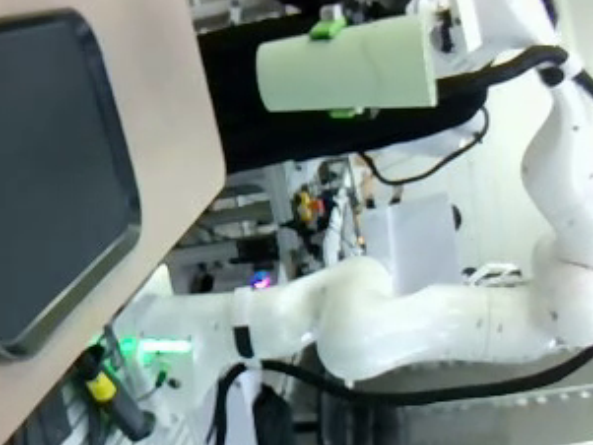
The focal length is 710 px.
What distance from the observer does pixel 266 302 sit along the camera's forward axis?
3.465 ft

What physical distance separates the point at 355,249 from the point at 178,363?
1786 mm

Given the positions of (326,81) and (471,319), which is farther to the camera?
(471,319)

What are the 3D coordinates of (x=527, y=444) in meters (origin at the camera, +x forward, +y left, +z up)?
(3.942, -1.387, -1.256)

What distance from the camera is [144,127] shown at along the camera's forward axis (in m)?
0.870

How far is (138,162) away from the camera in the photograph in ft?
2.738

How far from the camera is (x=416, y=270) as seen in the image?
254.4 centimetres

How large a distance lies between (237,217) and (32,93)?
2342mm

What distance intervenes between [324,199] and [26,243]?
2238mm

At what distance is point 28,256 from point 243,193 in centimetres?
230.6

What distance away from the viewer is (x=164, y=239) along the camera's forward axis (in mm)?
874

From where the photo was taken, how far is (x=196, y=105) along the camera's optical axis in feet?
3.566

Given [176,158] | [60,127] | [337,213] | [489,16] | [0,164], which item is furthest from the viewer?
[337,213]

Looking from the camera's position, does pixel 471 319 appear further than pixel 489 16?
Yes

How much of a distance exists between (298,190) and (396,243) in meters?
0.409

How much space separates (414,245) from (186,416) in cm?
153.5

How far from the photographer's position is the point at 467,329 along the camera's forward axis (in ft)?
3.214

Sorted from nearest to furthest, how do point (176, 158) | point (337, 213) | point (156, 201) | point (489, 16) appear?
point (489, 16), point (156, 201), point (176, 158), point (337, 213)

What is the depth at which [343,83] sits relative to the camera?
0.672 m

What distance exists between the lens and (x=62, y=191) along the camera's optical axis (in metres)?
0.641

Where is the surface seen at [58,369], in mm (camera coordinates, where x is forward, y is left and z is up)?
(588, 205, -127)

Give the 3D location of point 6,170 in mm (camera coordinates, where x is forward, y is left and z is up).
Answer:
(554, 235, 46)

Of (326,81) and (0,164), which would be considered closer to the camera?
(0,164)
